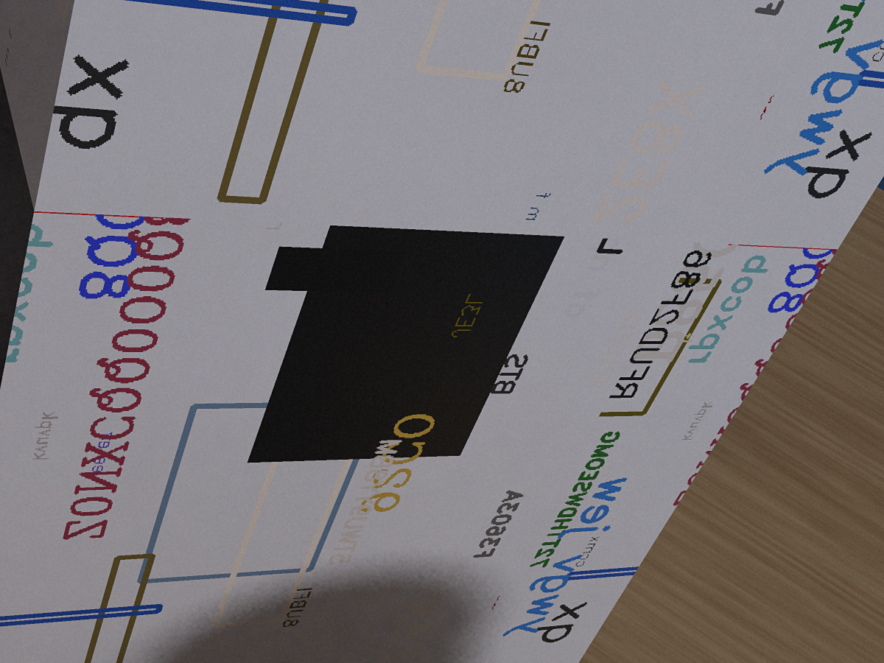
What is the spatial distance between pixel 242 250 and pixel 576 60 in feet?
0.193

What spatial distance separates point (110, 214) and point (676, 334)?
4.51 inches

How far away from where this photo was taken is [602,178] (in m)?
0.240

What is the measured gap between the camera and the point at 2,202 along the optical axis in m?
0.227

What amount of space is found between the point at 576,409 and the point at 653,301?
0.029 meters

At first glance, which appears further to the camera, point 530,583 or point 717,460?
point 717,460

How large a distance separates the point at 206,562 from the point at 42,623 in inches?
1.27

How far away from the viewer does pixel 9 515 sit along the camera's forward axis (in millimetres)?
248

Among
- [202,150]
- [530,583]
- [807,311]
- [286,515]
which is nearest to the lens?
[202,150]

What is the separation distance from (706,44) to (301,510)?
0.114 meters

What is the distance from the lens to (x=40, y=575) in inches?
10.29

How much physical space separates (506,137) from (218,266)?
0.049 meters

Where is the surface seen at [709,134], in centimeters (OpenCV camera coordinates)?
(4.4, -3.3, 24.1)

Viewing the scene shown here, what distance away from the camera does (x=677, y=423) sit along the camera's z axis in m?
0.296

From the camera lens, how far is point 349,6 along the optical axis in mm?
200

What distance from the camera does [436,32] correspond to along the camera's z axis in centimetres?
20.8

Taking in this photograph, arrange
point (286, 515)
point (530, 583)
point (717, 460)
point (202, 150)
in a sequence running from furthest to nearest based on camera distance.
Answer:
point (717, 460) → point (530, 583) → point (286, 515) → point (202, 150)

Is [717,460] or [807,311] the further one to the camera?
[807,311]

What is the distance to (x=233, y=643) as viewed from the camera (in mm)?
297

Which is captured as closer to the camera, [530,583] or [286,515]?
[286,515]

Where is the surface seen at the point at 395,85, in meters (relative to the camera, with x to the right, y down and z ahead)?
(-0.007, -0.036, 0.212)

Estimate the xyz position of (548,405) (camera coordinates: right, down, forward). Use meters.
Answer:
(0.020, 0.014, 0.278)

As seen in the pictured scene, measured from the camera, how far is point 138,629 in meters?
0.283
